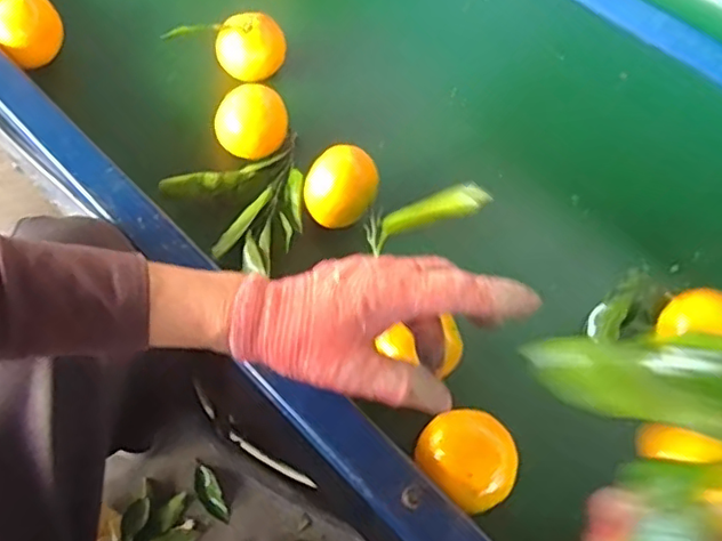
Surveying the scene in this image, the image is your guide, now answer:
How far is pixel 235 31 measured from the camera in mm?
580

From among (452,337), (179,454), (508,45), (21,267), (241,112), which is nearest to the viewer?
(21,267)

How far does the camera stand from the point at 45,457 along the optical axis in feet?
1.323

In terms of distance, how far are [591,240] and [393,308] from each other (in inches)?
11.53

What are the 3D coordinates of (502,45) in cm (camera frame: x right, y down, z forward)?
(13.8, -22.7, 67.4)

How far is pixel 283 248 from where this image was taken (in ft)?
1.725

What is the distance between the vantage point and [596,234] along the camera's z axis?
0.590 metres

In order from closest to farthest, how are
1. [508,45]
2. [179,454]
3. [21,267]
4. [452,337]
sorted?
1. [21,267]
2. [452,337]
3. [508,45]
4. [179,454]

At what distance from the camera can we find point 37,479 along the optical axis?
0.403 m

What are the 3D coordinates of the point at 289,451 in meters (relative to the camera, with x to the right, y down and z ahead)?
(-0.097, 0.237, 0.847)

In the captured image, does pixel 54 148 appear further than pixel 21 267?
Yes

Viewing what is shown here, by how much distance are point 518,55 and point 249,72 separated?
0.882 feet

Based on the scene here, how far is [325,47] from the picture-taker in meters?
0.660

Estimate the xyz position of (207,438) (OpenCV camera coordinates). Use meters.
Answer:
(-0.206, 0.223, 0.843)

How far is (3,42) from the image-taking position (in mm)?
563

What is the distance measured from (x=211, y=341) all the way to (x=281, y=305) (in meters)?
0.045

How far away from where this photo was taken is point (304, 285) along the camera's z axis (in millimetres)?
373

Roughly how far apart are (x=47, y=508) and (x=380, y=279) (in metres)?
0.266

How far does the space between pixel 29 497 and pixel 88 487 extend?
0.142 feet

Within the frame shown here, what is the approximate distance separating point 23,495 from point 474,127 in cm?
47.8

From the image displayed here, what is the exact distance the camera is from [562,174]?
1.999ft

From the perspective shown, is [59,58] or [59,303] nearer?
[59,303]
